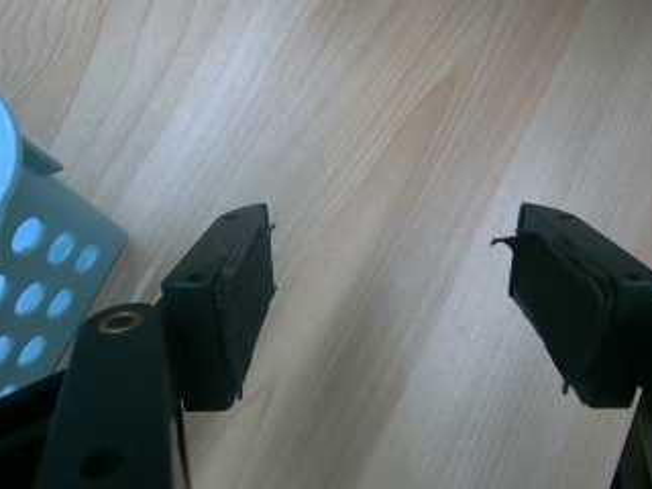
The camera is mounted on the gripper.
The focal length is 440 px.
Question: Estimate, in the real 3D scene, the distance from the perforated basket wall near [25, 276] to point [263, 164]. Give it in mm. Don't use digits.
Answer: eighty-six millimetres

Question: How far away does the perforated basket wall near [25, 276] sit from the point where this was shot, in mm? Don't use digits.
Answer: one hundred eighteen millimetres

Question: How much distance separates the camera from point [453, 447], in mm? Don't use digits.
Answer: one hundred fifty-two millimetres

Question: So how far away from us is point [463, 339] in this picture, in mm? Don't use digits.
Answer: one hundred sixty millimetres

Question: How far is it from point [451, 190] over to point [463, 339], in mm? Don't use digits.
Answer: fifty-eight millimetres

